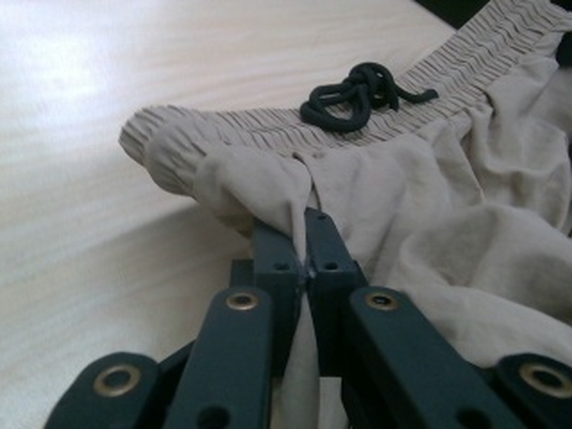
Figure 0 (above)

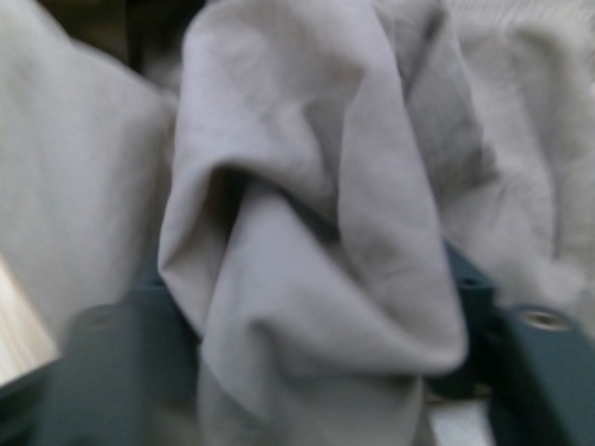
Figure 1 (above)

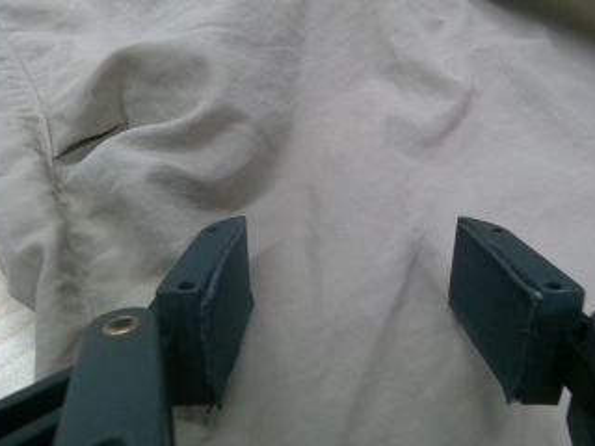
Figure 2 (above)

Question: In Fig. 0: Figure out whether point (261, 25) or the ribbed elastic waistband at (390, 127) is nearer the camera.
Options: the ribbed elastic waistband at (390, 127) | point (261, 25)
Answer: the ribbed elastic waistband at (390, 127)

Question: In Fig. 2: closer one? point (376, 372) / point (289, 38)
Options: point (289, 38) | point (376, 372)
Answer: point (376, 372)

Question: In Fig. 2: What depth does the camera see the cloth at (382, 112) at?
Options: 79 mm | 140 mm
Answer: 140 mm

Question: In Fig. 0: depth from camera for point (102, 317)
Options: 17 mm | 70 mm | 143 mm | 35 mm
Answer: 143 mm

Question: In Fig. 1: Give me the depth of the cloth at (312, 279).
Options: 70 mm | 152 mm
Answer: 70 mm

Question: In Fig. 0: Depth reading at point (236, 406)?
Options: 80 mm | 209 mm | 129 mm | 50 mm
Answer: 50 mm

